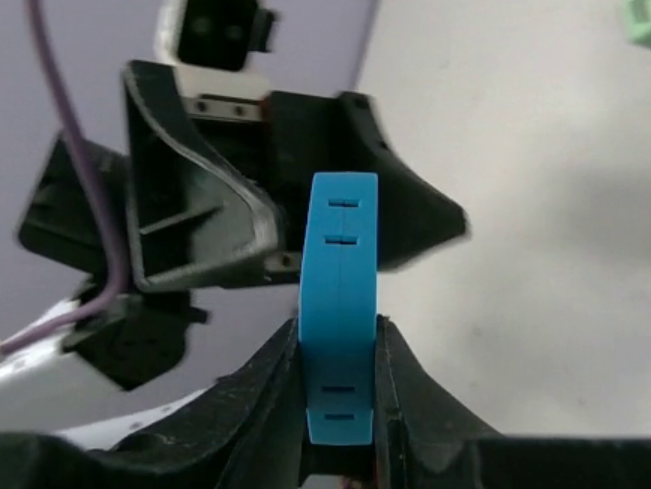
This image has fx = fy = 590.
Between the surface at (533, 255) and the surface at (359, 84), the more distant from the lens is the surface at (359, 84).
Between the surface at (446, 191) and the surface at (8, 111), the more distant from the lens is the surface at (8, 111).
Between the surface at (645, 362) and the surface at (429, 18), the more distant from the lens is the surface at (429, 18).
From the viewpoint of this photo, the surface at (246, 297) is 79.6 cm away.
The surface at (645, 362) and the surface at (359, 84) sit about 57.6 cm from each other.
